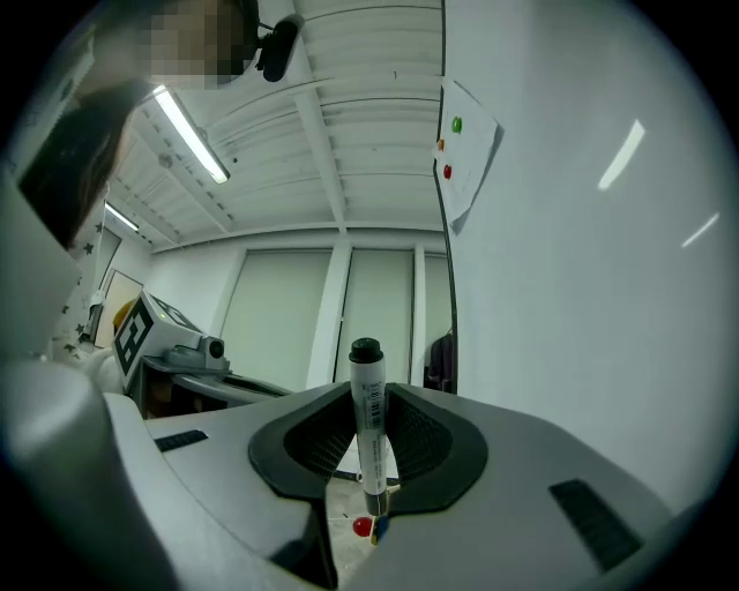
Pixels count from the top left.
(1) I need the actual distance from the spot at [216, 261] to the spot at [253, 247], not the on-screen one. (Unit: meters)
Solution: 0.750 m
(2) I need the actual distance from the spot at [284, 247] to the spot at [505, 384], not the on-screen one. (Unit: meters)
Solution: 2.716 m
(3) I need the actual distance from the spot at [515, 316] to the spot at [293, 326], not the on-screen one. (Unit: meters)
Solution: 2.147 m
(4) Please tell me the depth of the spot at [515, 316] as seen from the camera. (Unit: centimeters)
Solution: 12.1 cm
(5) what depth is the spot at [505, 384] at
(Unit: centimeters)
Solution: 12.1 cm
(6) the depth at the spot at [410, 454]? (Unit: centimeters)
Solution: 6.7 cm
